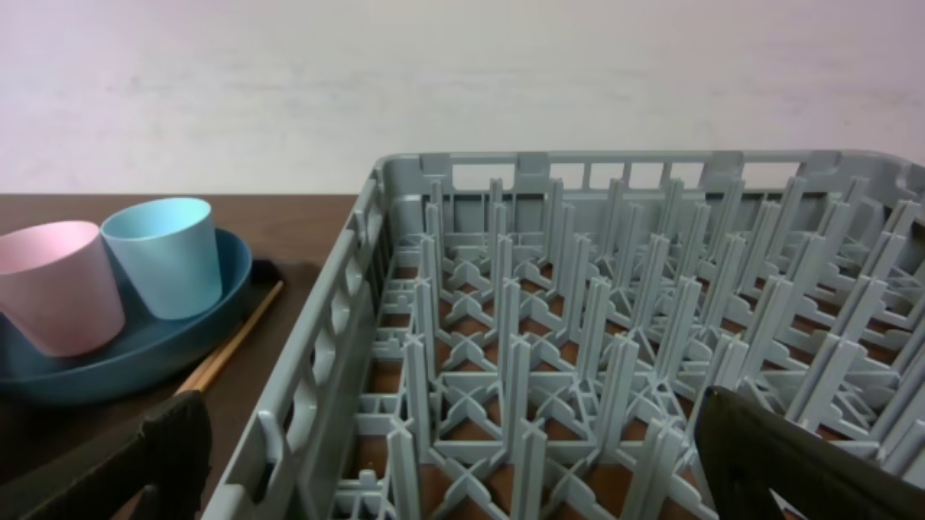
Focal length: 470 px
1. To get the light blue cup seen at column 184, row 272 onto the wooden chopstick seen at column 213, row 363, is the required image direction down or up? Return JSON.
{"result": "down"}
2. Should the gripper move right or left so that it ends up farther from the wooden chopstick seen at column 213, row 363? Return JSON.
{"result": "right"}
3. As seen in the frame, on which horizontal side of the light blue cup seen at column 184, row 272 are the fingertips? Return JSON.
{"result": "right"}
